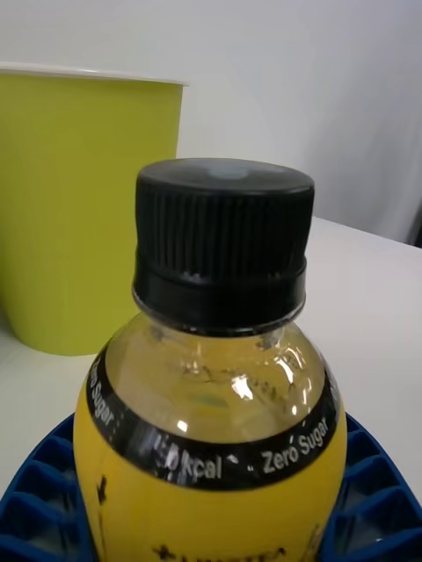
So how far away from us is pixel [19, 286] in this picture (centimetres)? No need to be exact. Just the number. 28
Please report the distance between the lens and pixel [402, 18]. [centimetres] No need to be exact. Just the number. 76
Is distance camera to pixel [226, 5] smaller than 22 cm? No.
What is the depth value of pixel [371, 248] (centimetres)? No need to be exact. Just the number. 60
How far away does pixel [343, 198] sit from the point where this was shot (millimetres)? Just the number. 876
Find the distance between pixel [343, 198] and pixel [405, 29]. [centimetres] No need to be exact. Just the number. 39
